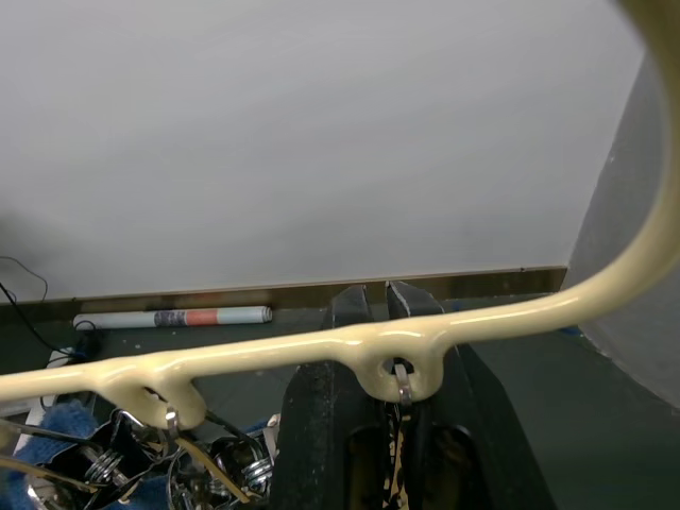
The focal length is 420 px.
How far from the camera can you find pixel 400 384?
0.064 meters

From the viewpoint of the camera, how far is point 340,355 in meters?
0.063

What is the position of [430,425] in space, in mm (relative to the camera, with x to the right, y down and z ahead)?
(14, 25, 61)

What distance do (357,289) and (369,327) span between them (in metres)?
0.031

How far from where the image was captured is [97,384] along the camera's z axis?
0.062m

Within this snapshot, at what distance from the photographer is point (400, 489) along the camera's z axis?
2.65 inches

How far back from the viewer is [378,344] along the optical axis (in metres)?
0.062

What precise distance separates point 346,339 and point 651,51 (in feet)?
0.225

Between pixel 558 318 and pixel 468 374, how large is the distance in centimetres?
1.7

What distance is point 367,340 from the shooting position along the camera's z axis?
63 millimetres

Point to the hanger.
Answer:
(320, 355)

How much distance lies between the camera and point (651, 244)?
60 mm

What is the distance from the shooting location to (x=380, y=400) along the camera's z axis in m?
0.064

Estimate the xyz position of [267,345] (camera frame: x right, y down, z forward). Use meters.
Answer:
(-0.011, 0.015, 0.067)

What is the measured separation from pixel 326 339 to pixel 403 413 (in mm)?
17
